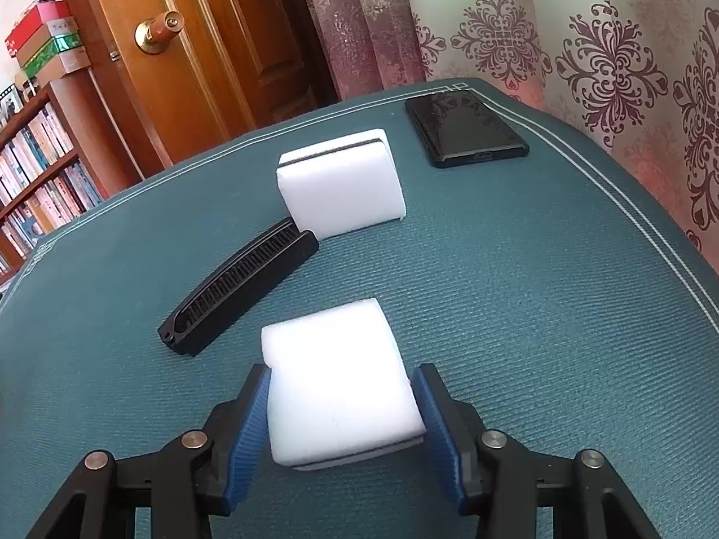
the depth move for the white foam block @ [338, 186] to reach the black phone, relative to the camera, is farther
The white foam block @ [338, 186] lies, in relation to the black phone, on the left side of it in the image.
